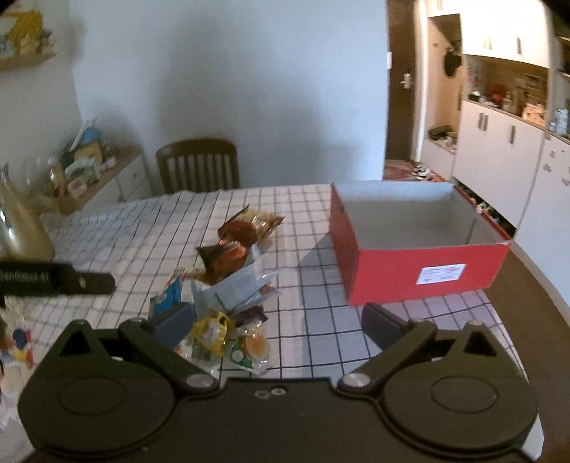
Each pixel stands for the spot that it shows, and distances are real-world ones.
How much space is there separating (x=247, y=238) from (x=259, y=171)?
960mm

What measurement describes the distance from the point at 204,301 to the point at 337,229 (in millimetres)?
251

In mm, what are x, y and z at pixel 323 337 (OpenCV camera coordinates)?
(60, 130, 344)

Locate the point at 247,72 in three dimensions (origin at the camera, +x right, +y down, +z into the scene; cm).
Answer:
(-15.2, -79.3, 104.6)

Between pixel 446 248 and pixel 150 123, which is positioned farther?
pixel 150 123

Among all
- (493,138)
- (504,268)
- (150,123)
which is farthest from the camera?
(493,138)

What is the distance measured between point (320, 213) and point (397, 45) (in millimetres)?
2891

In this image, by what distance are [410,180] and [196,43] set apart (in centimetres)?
242.7

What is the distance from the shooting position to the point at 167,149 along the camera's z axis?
119.3 centimetres

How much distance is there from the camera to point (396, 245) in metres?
0.491

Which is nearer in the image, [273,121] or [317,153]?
[273,121]

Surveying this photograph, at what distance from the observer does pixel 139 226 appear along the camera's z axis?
1.993 feet

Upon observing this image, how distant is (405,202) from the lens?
505mm

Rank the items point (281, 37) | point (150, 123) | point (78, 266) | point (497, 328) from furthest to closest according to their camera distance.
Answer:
point (150, 123) → point (281, 37) → point (78, 266) → point (497, 328)

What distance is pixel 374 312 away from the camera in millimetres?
111

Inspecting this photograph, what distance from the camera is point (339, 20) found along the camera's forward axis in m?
0.897

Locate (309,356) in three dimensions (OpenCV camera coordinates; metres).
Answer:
(0.038, 0.147, 0.322)

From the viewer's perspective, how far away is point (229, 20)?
876mm

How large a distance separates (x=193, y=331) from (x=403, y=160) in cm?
330.8

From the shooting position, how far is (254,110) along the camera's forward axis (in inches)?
45.86

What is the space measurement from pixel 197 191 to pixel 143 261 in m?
0.925

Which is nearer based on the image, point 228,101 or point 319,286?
point 319,286

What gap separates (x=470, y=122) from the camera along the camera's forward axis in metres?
1.749
